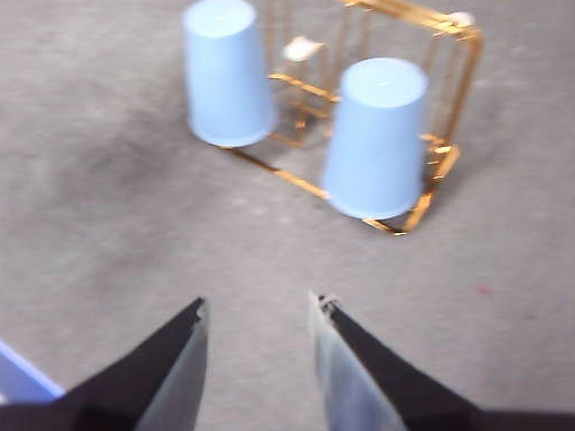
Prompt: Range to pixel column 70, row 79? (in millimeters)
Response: I'd say 587 mm.

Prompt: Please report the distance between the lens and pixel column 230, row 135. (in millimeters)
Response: Roughly 446 mm from the viewpoint.

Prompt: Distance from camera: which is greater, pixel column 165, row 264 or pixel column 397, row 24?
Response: Probably pixel column 397, row 24.

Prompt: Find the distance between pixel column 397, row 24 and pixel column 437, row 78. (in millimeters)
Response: Best guess: 109 mm.

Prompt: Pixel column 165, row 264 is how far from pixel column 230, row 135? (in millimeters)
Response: 126 mm

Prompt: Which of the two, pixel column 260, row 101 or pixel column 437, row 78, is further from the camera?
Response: It would be pixel column 437, row 78.

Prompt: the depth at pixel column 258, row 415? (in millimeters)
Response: The camera is 368 mm from pixel column 258, row 415.

